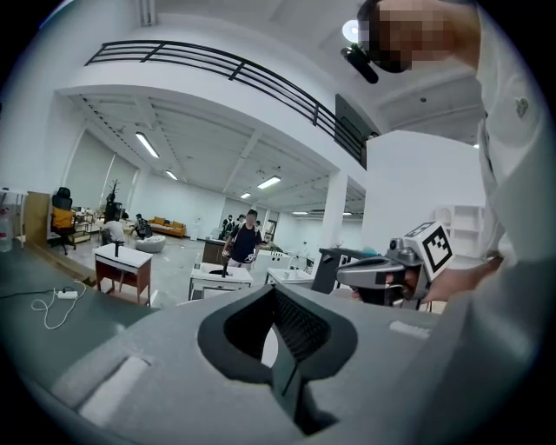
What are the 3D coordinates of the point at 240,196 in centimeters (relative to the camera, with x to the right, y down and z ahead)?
(-147.6, -96.5, 531.9)

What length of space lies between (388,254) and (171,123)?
3410 mm

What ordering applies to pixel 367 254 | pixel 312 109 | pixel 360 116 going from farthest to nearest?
pixel 360 116 > pixel 312 109 > pixel 367 254

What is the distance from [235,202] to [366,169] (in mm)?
4742

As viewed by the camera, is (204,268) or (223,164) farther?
(223,164)

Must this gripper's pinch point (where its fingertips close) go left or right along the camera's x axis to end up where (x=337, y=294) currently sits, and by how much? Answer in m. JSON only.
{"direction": "right", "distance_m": 0.510}

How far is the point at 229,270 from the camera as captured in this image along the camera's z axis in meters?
1.68

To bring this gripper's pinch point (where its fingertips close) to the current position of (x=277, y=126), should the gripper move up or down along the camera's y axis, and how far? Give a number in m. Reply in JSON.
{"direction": "up", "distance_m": 1.311}

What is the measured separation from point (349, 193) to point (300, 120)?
2.91 m

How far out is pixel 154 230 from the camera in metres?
4.67

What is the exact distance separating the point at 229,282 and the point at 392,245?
1.57 meters

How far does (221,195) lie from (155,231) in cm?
355.2

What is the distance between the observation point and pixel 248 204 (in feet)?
18.28

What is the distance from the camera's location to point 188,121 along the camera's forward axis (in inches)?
70.43

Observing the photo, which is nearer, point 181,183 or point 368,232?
point 368,232

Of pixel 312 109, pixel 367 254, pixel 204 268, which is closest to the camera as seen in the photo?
pixel 367 254

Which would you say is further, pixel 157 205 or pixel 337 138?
pixel 157 205

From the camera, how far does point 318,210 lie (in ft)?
17.31

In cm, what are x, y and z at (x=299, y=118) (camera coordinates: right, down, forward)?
(36.5, -156.1, 170.7)

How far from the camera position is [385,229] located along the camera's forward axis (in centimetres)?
213.6

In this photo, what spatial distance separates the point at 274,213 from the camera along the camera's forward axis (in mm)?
5378

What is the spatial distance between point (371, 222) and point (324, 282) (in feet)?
6.22

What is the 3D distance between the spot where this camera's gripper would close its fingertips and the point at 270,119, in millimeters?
1961

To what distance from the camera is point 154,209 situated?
4.59 meters

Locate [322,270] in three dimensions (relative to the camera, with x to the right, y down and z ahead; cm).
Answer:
(57.4, 62.0, 148.6)

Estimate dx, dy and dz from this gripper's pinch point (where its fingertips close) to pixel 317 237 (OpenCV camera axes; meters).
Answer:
(1.957, 0.782, 5.835)

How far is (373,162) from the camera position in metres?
2.53
